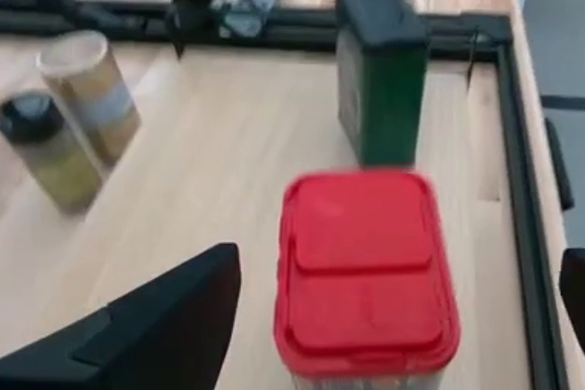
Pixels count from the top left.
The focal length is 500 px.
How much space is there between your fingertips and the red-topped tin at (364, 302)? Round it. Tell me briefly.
Distance is 1 inch.
